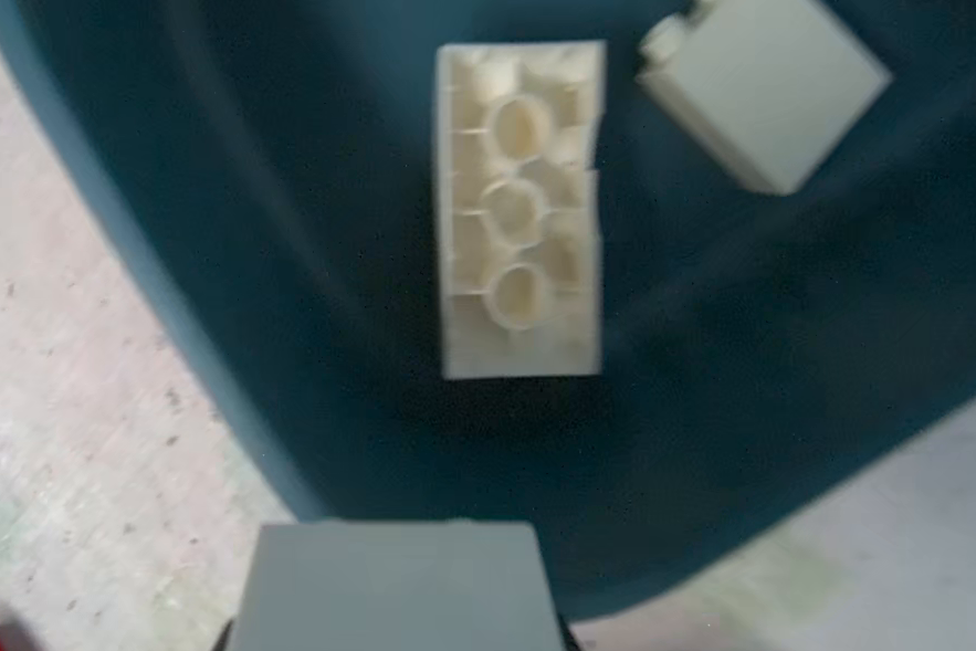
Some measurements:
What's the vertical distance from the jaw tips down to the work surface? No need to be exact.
I'd estimate 9 centimetres.
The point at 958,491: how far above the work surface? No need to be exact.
Its height is 0 centimetres.
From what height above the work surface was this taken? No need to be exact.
The camera is at 18 centimetres.
